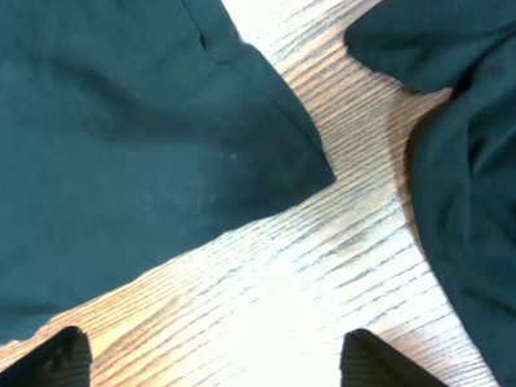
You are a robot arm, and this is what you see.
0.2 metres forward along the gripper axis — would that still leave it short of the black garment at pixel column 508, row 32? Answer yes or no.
no
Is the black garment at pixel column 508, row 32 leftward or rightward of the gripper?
right
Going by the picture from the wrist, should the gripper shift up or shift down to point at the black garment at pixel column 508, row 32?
up
